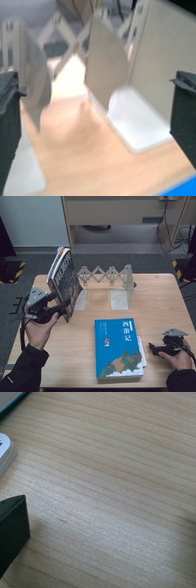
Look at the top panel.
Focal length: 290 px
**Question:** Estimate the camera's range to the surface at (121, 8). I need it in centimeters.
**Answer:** 216.1 centimeters.

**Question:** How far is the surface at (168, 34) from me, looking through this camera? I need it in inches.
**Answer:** 16.9 inches.

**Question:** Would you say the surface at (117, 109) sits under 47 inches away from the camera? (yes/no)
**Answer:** Yes.

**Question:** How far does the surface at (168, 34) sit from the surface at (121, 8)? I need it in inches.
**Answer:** 71.9 inches.

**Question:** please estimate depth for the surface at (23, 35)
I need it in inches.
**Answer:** 13.9 inches.

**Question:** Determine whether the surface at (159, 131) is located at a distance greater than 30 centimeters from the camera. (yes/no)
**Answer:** Yes.

